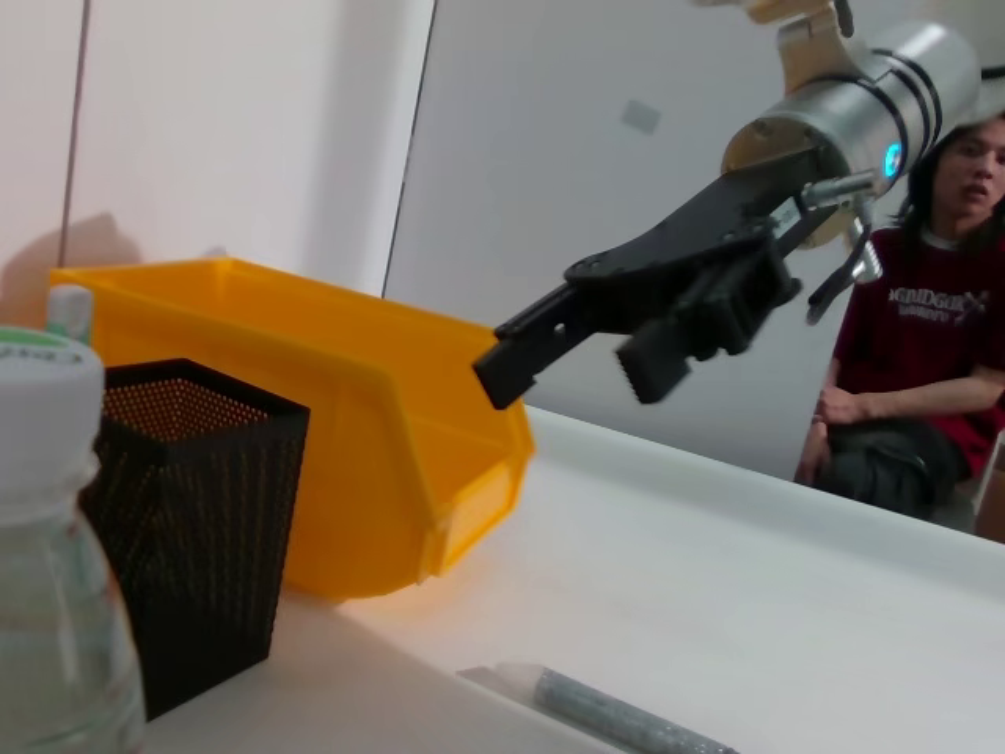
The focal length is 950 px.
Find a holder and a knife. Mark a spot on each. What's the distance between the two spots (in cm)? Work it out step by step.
Holder: pixel (189, 534), depth ≈ 33.0 cm
Knife: pixel (614, 713), depth ≈ 39.1 cm
Difference across the image ≈ 17.4 cm
Depth difference = 39.1 − 33.0 = 6.1 cm
Distance = √(difference across the image² + depth difference²) = √(17.4² + 6.1²) = 18.4 cm
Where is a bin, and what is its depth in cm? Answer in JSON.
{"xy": [346, 410], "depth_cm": 41.6}
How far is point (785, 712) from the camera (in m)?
0.435
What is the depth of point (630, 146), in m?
0.802
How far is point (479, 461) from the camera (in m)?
0.526
